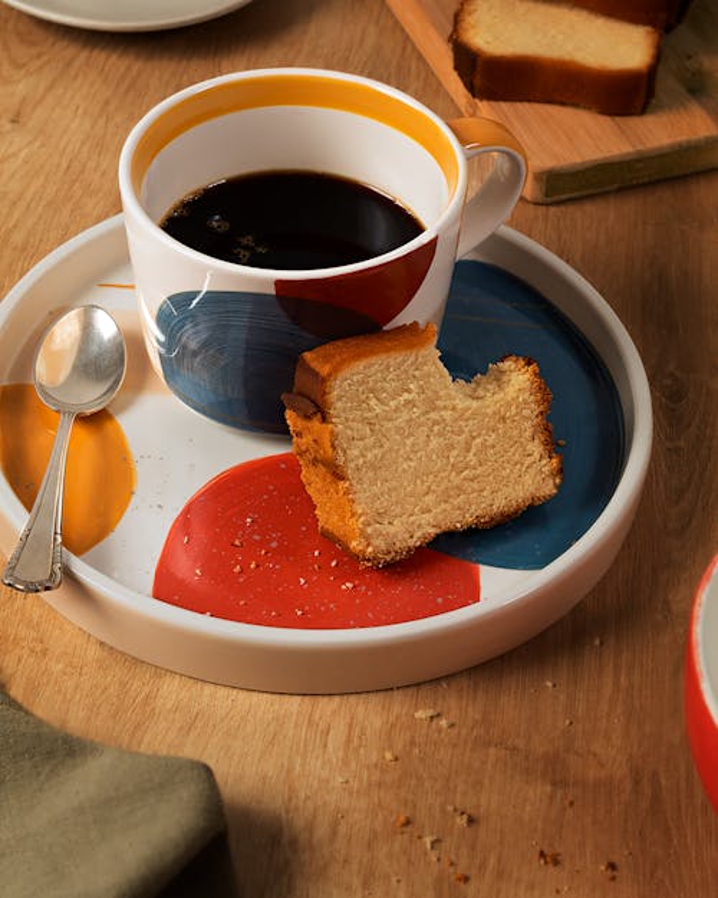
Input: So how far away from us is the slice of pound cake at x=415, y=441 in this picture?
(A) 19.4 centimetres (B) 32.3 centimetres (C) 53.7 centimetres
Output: C
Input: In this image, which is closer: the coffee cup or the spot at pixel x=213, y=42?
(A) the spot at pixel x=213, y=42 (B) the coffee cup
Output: B
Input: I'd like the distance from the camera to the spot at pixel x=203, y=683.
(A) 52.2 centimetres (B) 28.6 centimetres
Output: A
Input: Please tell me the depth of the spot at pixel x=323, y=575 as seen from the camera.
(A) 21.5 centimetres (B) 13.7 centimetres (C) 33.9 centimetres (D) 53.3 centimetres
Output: D
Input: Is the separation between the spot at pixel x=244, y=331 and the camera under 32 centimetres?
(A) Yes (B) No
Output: B
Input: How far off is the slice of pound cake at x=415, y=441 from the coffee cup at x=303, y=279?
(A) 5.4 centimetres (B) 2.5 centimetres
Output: A
